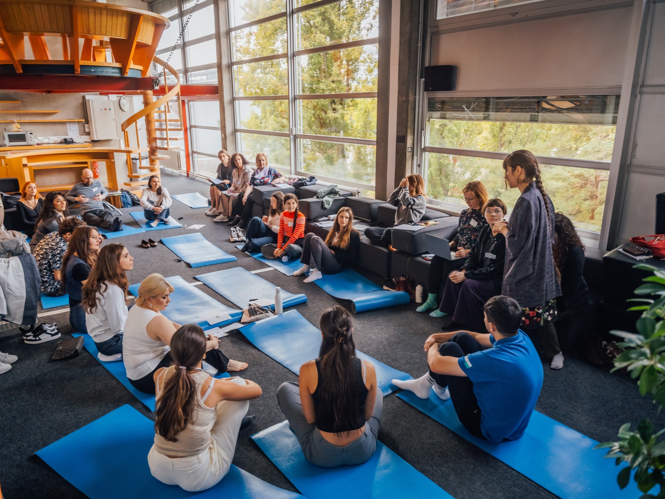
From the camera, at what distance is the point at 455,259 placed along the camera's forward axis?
4.86 metres

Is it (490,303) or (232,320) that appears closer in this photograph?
(490,303)

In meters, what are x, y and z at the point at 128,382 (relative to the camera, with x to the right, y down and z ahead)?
(-1.63, 1.06, 3.74)

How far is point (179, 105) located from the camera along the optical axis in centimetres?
1322

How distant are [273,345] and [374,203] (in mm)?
3393

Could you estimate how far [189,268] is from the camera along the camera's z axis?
6.41m

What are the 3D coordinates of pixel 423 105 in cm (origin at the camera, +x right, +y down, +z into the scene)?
(133, -210, 673)

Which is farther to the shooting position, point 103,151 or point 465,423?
point 103,151

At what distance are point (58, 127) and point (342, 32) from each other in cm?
702

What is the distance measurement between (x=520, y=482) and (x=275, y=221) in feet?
16.6

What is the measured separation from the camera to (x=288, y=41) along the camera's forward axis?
9.44 m

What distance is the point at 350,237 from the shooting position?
6.03 m

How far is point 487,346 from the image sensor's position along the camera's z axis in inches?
126

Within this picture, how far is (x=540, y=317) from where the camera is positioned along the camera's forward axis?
3692 millimetres

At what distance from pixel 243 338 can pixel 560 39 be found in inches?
182

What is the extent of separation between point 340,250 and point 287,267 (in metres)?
0.84

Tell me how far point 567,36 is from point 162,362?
512 cm

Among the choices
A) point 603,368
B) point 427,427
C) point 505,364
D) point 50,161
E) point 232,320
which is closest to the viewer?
point 505,364

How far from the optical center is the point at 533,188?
11.6 feet

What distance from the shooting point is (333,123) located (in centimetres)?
874

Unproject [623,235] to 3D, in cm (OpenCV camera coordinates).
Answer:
(305, -15, 481)

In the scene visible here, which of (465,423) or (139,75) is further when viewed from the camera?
(139,75)

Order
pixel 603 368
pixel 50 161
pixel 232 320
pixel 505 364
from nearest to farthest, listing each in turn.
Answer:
pixel 505 364 < pixel 603 368 < pixel 232 320 < pixel 50 161
